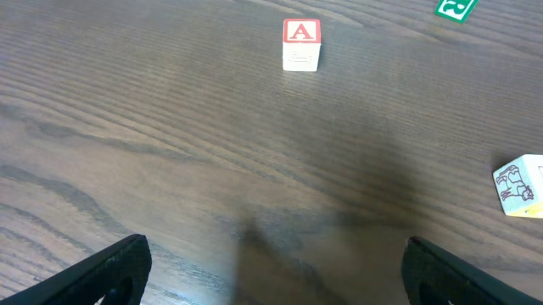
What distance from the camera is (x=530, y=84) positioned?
9.00 inches

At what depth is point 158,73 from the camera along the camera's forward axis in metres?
0.245

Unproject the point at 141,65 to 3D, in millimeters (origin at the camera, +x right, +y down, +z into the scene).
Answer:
(-120, -80, 249)

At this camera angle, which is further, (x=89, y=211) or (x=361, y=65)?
(x=361, y=65)

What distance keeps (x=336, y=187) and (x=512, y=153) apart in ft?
0.441

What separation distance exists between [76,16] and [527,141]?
1.395ft

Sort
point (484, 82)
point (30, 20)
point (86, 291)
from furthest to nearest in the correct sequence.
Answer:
point (30, 20) → point (484, 82) → point (86, 291)

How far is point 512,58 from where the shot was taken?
0.795 feet

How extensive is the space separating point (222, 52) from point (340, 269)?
20.5 cm

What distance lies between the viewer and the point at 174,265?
171mm

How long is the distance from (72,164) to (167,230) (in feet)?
0.308

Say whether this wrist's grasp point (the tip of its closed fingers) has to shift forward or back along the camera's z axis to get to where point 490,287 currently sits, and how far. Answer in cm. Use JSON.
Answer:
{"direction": "back", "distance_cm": 3.5}

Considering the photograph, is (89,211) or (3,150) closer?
(89,211)

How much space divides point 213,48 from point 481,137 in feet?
0.774

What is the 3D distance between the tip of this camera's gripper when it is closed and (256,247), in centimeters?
8.4

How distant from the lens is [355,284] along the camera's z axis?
0.537 ft

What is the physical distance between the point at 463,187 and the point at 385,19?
178 mm

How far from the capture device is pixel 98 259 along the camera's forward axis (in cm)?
7.3

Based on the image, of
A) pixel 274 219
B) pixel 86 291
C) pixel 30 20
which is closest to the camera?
pixel 86 291

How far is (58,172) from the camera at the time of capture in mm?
202

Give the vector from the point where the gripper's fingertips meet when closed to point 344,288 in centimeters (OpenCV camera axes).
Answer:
(4.3, 4.7, 6.8)

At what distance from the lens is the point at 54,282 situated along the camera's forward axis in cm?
6.1

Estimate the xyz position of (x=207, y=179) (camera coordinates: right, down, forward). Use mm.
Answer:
(-47, 19, 197)

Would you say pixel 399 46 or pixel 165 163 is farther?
pixel 399 46

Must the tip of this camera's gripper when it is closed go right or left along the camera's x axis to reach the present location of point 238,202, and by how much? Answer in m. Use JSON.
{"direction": "left", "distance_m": 0.022}

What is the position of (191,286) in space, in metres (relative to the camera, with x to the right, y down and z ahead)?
(-0.049, 0.081, 0.165)

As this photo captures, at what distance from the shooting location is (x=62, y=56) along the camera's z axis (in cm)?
25.8
